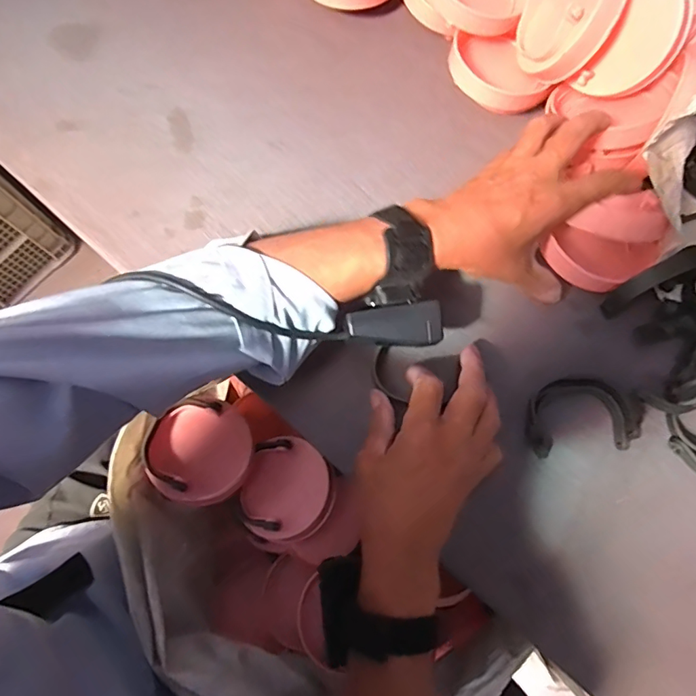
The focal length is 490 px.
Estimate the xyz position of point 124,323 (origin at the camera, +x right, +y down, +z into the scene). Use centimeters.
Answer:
(-12.1, -1.3, 26.4)

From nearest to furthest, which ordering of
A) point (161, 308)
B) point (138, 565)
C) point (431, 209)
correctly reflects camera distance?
1. point (161, 308)
2. point (431, 209)
3. point (138, 565)

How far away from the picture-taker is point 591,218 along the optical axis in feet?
1.213

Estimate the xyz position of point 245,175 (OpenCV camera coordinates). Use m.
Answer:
(-0.096, -0.162, 0.456)

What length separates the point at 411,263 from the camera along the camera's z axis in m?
0.326

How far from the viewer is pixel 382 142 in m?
0.471

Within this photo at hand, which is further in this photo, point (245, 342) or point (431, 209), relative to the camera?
point (431, 209)

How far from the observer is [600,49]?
387mm

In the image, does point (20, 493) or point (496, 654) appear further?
point (496, 654)

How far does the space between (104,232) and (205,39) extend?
0.255 metres

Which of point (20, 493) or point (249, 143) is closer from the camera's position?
point (20, 493)

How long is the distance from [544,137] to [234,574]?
512 mm

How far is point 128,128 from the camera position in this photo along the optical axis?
0.478m

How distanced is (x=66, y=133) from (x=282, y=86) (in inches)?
8.57

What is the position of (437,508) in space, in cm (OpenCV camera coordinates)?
(6.2, 11.1, 33.7)

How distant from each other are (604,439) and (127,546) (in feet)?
1.332

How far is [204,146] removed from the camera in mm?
470

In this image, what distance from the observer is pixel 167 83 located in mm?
504

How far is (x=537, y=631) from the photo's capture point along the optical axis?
36.4 cm

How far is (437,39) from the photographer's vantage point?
1.648 ft

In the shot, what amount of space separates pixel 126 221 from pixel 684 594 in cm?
55.2

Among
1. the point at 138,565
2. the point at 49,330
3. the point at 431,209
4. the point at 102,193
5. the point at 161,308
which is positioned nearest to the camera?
the point at 49,330

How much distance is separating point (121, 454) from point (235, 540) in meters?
0.177
